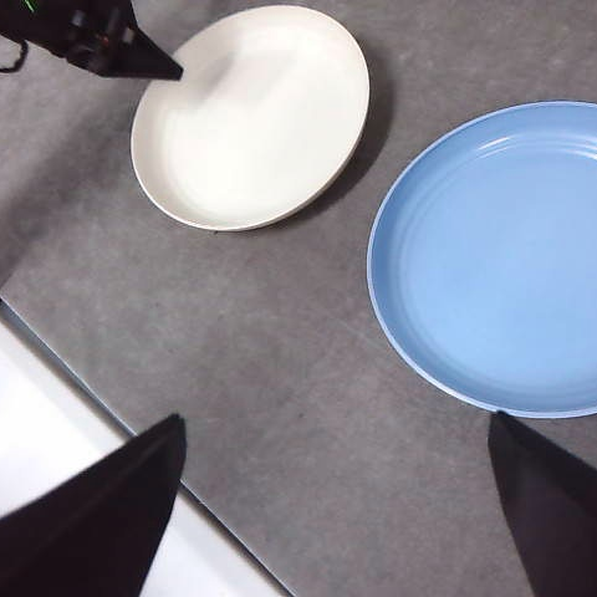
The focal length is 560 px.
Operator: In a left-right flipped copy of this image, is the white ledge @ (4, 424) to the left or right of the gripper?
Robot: Right
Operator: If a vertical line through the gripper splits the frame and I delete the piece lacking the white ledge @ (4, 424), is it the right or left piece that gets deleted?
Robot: Right
